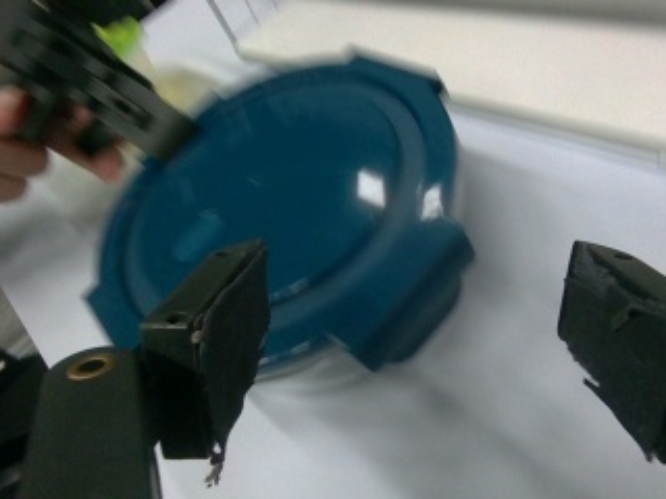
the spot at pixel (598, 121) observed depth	20.3 centimeters
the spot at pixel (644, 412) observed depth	7.0 centimeters
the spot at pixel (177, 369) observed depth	6.9 centimeters
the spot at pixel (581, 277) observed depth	8.7 centimeters
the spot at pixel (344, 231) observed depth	14.7 centimeters
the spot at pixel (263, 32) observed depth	38.5 centimeters
